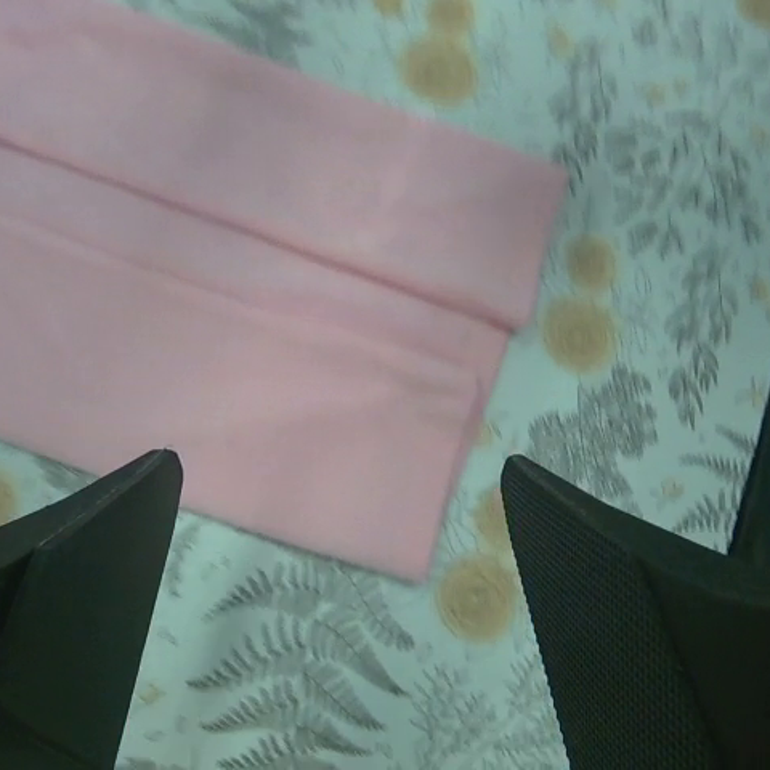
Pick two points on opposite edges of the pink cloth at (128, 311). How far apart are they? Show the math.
True size: about 24.3 cm
Endpoints: (73, 464), (226, 47)
Size in the image = sqrt((226 - 73)^2 + (464 - 47)^2) = 444 px
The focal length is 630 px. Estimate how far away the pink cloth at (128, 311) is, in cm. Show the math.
Distance = focal length * true size / size in the image = 630 * 24.3 / 444 = 34.5 cm
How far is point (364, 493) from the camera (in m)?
0.309
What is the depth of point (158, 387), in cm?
31.1
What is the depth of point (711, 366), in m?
0.337
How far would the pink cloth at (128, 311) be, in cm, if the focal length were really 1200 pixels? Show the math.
Distance = focal length * true size / size in the image = 1200 * 24.3 / 444 = 65.7 cm
